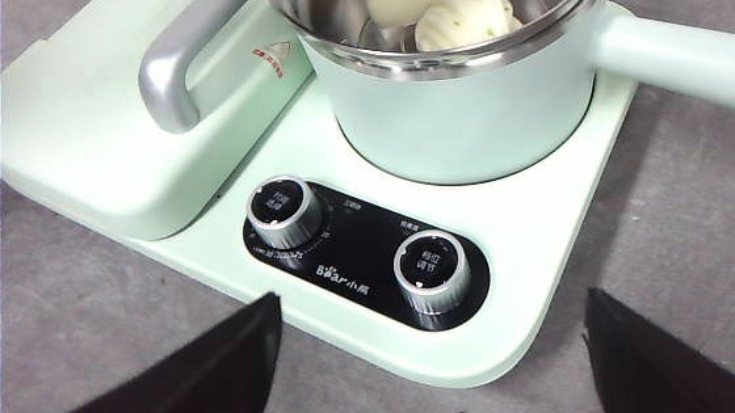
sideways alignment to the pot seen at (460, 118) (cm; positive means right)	1.3
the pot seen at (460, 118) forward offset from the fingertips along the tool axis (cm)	15.2
